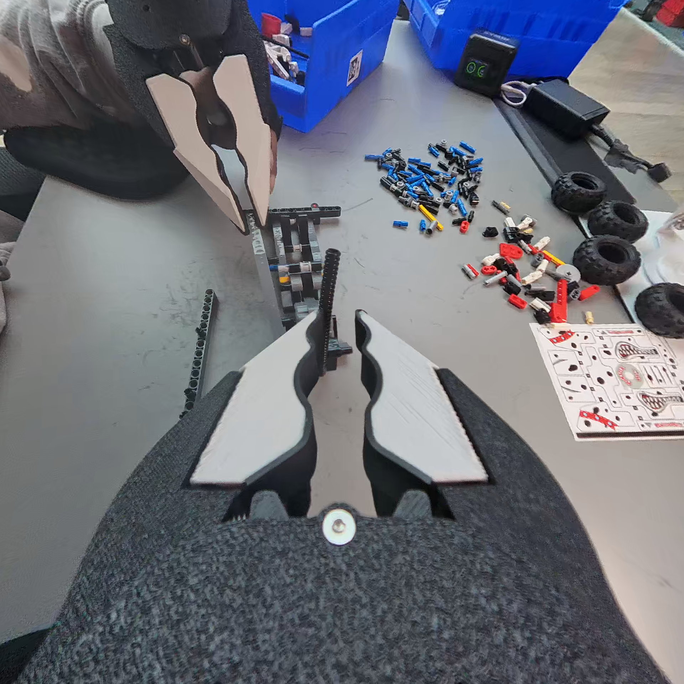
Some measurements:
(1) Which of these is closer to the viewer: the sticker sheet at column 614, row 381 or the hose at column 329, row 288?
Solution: the hose
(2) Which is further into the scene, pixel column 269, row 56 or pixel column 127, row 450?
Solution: pixel column 269, row 56
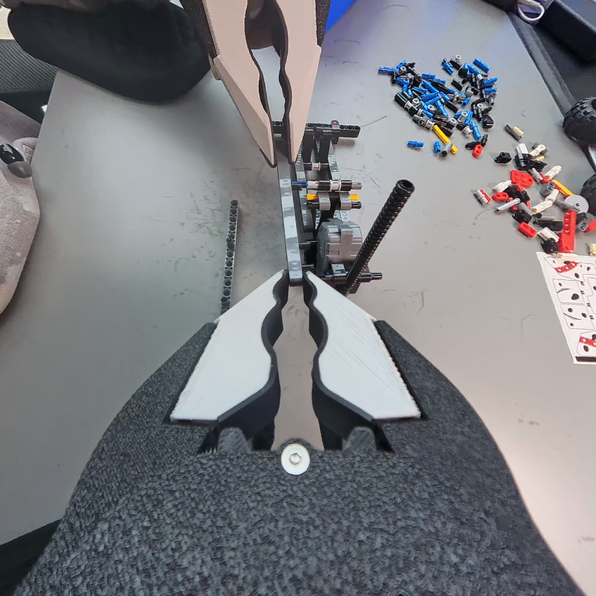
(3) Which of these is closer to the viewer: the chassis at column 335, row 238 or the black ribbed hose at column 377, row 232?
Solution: the black ribbed hose
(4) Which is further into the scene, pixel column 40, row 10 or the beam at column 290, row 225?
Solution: pixel column 40, row 10
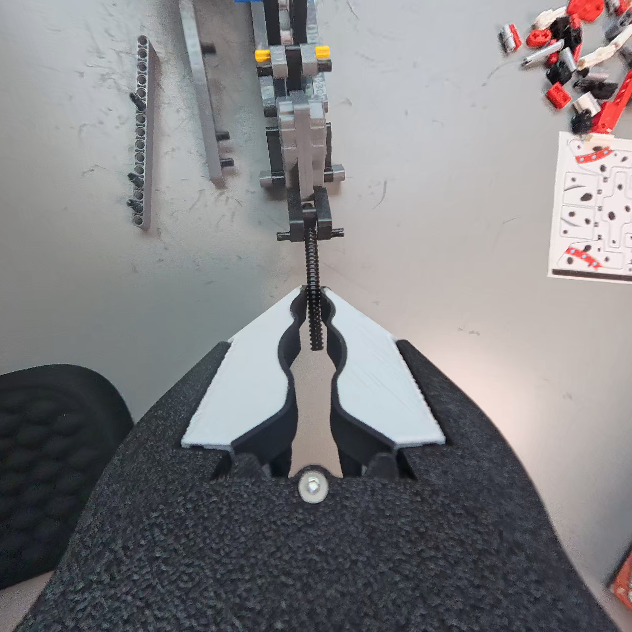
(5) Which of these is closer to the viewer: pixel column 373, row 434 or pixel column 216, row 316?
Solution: pixel column 373, row 434
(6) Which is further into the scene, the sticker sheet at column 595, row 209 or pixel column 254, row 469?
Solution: the sticker sheet at column 595, row 209
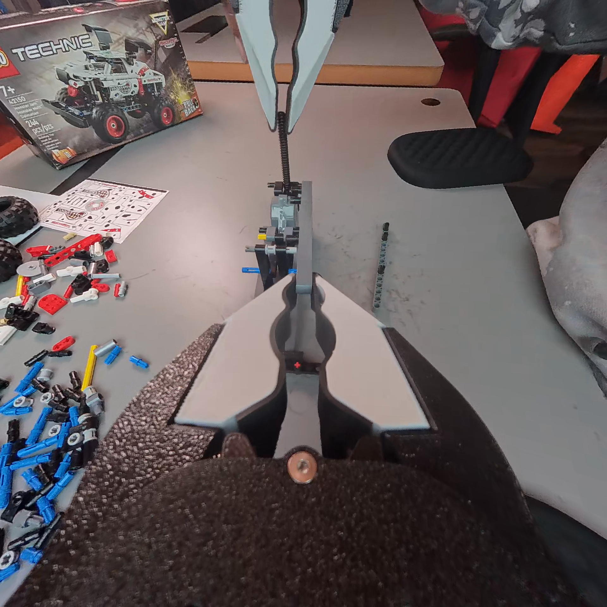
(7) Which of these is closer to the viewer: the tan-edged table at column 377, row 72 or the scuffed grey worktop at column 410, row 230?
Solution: the scuffed grey worktop
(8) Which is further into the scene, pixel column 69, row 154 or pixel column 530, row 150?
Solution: pixel column 530, row 150
